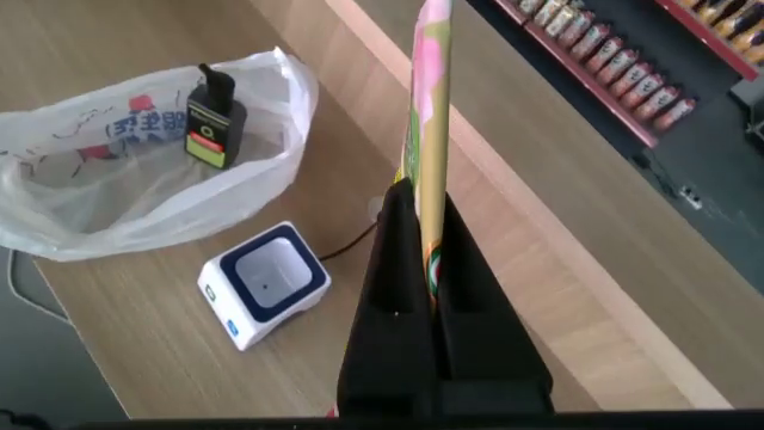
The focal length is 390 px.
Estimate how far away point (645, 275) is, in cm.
29.9
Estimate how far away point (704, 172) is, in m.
2.885
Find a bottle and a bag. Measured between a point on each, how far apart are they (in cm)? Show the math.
Bottle: pixel (216, 111), depth ≈ 45.2 cm
Bag: pixel (108, 191), depth ≈ 45.4 cm
Gap across the image ≈ 16.0 cm
Depth gap = 45.4 − 45.2 = 0.2 cm
Straight-line distance = √(gap across the image² + depth gap²) = √(16.0² + 0.2²) = 16.0 cm
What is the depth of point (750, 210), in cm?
284.5
